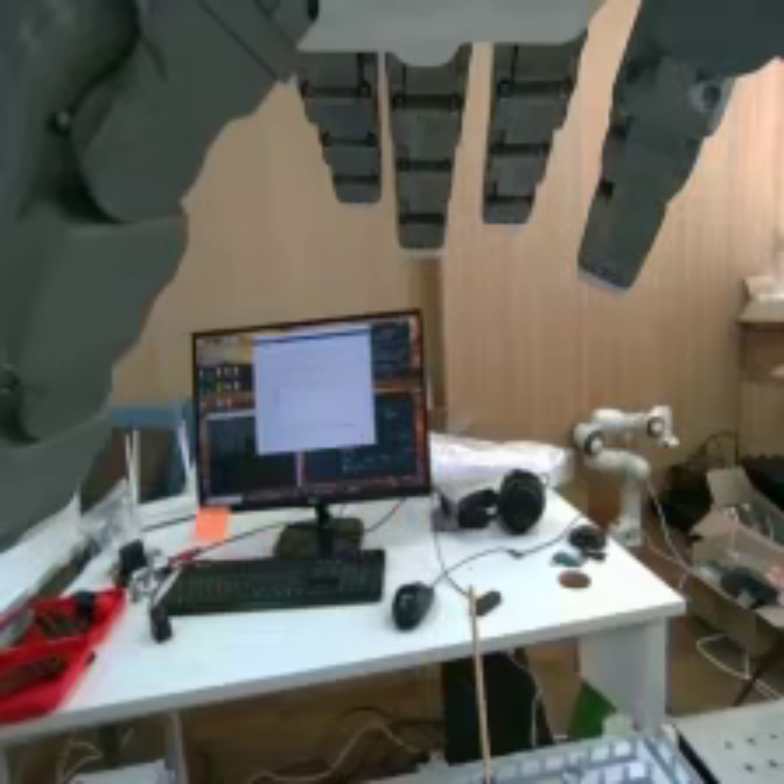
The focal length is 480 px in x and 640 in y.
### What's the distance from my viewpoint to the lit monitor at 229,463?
109.5 centimetres

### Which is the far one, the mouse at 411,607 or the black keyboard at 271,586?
the black keyboard

